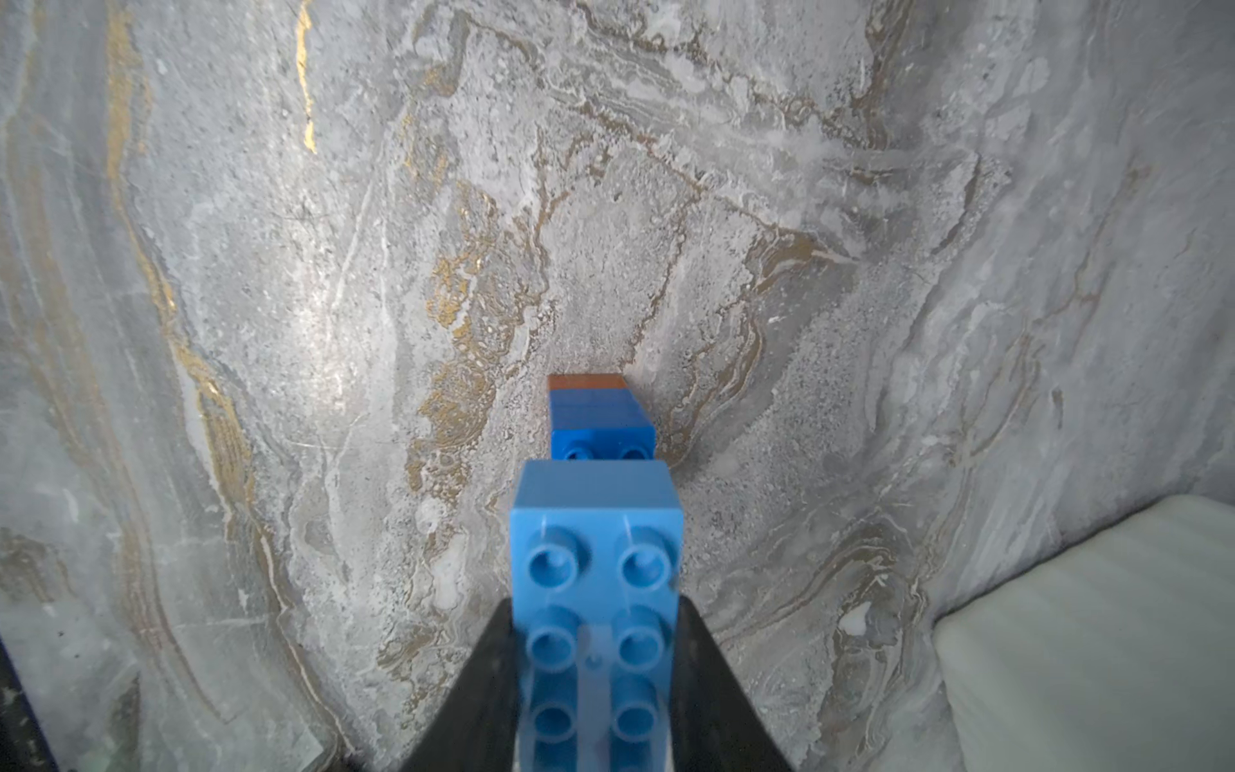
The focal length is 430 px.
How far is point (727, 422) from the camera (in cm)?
19.8
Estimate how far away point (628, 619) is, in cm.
8.1
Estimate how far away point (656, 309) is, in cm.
18.0
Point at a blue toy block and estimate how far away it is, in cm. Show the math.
Position in the image: (598, 513)
Edges: (513, 615), (676, 615)
Apparent size = 676 - 513 = 163 px
Physical size: about 3.1 cm
Distance from the camera = focal length * physical size / apparent size = 430 * 3.1 / 163 = 8.2 cm
